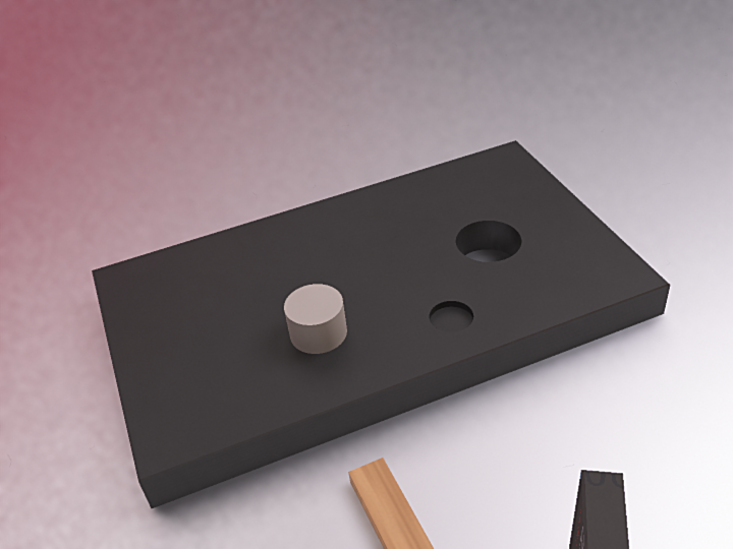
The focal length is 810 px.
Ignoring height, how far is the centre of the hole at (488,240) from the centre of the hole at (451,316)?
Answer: Around 0.045 m
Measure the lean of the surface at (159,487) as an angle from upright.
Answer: Around 0°
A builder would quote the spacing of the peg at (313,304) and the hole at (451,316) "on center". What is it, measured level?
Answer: Around 0.048 m
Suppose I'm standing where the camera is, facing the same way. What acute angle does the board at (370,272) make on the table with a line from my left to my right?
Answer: Around 22°
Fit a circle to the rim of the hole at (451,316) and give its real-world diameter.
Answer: Around 0.016 m
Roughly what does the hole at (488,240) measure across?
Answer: Around 0.026 m
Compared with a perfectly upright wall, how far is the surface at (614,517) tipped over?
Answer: Around 90°
